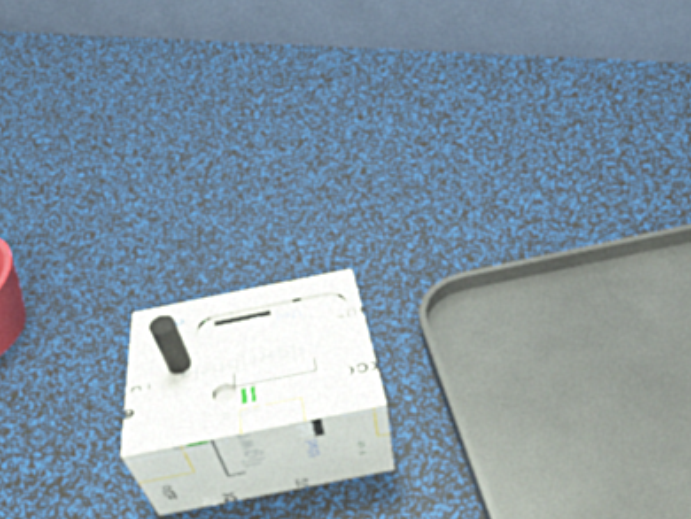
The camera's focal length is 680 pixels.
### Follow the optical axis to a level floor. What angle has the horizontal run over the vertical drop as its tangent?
49°

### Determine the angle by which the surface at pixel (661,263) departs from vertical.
90°

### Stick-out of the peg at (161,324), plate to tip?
3.1 cm

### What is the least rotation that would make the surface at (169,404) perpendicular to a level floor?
90°

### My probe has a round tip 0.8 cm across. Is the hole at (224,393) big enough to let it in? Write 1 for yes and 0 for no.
1

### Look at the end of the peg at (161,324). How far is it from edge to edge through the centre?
1.4 cm

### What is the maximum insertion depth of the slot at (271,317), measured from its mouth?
0.3 cm

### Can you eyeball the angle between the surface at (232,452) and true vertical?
0°

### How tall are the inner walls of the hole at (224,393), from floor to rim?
0.6 cm

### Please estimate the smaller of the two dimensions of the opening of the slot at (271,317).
2.3 cm

